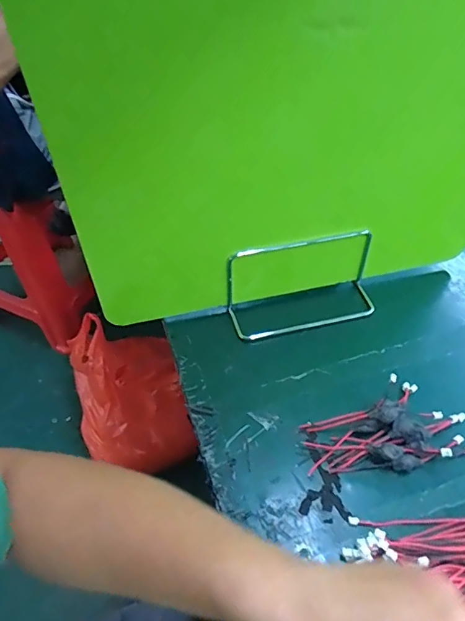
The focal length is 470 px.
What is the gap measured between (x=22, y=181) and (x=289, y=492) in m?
1.110

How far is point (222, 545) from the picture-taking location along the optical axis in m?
0.252

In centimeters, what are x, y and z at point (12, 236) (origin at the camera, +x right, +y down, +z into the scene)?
(-50.0, -16.8, 107.6)

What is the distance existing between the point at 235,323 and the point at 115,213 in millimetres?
161

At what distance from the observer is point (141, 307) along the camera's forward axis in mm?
528

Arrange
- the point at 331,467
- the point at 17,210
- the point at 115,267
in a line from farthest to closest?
the point at 17,210 → the point at 115,267 → the point at 331,467

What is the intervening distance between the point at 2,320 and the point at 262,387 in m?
1.135

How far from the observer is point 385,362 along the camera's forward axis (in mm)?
456

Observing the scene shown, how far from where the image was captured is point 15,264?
3.735 ft

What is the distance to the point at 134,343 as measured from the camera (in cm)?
110.2

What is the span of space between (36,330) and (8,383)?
0.527 ft

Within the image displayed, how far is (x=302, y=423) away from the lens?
415 millimetres

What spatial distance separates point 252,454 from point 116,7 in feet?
1.065

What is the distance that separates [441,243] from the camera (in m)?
0.488

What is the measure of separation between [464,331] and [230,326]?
0.781 feet

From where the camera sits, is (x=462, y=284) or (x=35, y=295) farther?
(x=35, y=295)

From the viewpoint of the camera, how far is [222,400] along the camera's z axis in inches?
17.01

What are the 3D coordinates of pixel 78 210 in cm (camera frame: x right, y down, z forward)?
(-12.5, -8.1, 38.5)

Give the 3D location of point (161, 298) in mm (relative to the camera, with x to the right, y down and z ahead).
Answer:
(-80, -14, 536)

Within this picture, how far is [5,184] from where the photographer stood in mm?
1191

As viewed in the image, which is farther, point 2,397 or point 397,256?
point 2,397

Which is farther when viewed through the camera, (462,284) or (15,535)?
(462,284)

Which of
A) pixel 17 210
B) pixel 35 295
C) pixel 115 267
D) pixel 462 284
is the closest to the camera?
pixel 115 267
